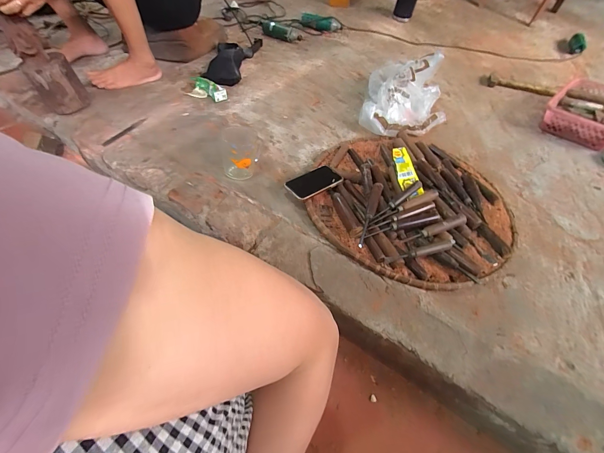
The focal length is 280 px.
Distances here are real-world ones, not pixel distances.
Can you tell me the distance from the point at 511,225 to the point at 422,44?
113.6 cm

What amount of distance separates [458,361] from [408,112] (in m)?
0.836

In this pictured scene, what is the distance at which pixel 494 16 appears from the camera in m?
1.659

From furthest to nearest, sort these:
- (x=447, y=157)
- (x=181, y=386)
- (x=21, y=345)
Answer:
(x=447, y=157), (x=181, y=386), (x=21, y=345)

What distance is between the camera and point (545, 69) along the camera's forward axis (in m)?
1.310

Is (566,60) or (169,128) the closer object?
(169,128)

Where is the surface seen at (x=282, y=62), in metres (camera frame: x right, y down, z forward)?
(-0.081, -0.688, 1.152)

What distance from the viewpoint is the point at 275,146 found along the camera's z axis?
81.4 cm

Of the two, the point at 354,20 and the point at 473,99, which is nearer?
the point at 473,99

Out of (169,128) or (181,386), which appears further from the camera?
(169,128)

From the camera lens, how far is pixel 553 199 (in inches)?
30.25

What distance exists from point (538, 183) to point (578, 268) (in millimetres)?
286

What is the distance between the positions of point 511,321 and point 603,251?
379 mm

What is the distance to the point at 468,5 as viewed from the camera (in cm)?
171.1

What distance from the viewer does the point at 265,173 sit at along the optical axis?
740 millimetres

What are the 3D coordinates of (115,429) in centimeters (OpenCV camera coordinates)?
(-7.1, 7.8, 10.5)

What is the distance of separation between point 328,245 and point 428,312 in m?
0.223

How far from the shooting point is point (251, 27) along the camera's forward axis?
1.285 meters

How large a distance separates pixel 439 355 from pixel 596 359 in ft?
1.079

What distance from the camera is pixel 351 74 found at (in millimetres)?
1140

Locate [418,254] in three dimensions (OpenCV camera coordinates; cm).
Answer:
(23.1, 5.6, 54.8)

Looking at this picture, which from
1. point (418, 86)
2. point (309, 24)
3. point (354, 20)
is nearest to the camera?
point (418, 86)

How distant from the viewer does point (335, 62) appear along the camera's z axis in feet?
3.877
